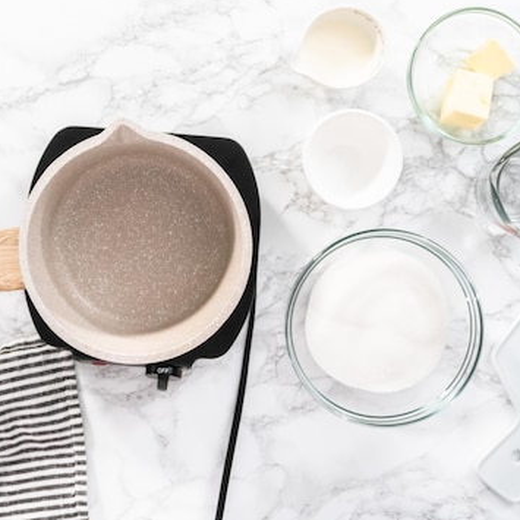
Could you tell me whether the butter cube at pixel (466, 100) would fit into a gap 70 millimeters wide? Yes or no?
Yes.
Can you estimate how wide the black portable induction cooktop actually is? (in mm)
182 millimeters.
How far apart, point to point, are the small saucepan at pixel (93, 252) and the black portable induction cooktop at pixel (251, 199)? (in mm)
128 millimeters.
